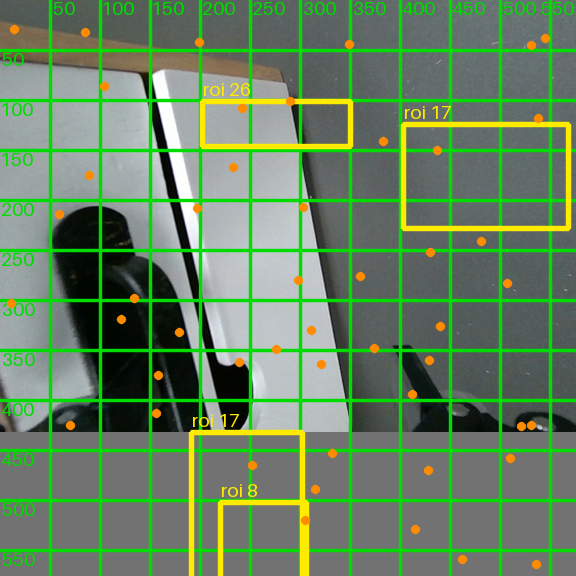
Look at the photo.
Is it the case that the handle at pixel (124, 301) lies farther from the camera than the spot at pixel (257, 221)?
no
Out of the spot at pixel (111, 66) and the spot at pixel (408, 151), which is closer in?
Of the spot at pixel (111, 66) and the spot at pixel (408, 151), the camera is closer to the spot at pixel (111, 66).
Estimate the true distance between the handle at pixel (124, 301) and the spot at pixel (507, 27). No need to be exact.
The segment joining the handle at pixel (124, 301) and the spot at pixel (507, 27) has a length of 214 mm.
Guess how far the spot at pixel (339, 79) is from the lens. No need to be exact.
The depth of the spot at pixel (339, 79) is 246 mm.
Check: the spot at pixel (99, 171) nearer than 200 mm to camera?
yes
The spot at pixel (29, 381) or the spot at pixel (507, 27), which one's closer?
Of the spot at pixel (507, 27) and the spot at pixel (29, 381), the lower depth value goes to the spot at pixel (29, 381).
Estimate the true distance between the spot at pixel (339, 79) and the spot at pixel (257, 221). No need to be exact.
The 3D distance between the spot at pixel (339, 79) and the spot at pixel (257, 221) comes to 104 mm.
